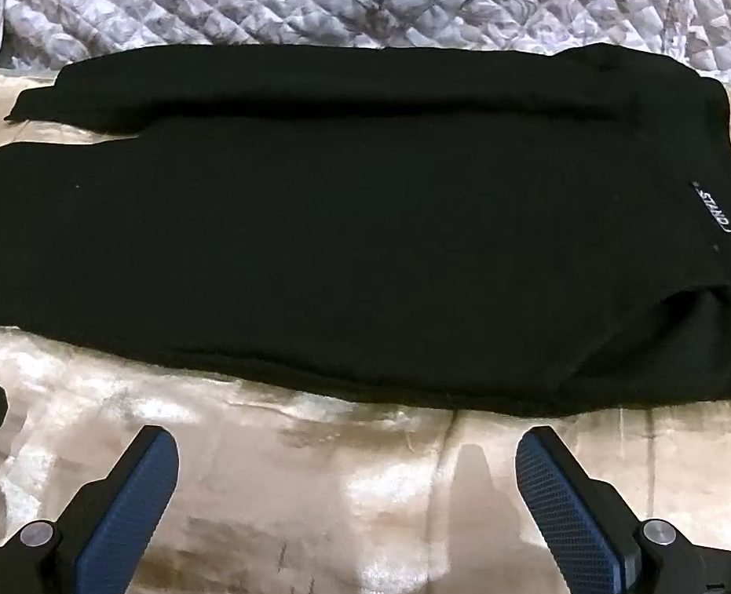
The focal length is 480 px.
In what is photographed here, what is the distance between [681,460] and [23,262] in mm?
317

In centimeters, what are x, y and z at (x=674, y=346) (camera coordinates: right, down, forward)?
(11.1, 1.7, 14.8)

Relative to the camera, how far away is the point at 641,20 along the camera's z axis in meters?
0.366

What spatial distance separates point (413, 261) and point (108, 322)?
0.129 m

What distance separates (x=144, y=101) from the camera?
1.040ft

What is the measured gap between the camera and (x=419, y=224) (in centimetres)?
20.6

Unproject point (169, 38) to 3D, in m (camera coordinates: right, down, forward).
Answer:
(-0.202, -0.273, 0.427)

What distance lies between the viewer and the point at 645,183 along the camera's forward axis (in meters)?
0.217

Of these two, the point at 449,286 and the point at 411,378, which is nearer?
the point at 411,378

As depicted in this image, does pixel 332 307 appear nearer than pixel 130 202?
Yes

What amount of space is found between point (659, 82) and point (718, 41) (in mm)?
231

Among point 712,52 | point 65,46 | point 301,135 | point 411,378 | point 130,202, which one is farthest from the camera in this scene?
point 65,46

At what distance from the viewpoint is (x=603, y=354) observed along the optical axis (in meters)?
0.148

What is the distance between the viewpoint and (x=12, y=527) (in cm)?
12.4

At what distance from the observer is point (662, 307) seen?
15.8 cm

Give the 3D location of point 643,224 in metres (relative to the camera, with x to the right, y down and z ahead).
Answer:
(0.127, -0.033, 0.192)

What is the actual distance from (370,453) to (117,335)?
0.369 feet

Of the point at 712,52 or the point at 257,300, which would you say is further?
the point at 712,52

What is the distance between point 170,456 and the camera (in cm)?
10.6

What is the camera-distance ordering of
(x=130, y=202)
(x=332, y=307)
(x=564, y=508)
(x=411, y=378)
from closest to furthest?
(x=564, y=508)
(x=411, y=378)
(x=332, y=307)
(x=130, y=202)

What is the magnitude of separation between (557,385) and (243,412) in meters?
0.103

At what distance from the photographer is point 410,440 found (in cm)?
14.6

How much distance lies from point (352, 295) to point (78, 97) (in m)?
0.342
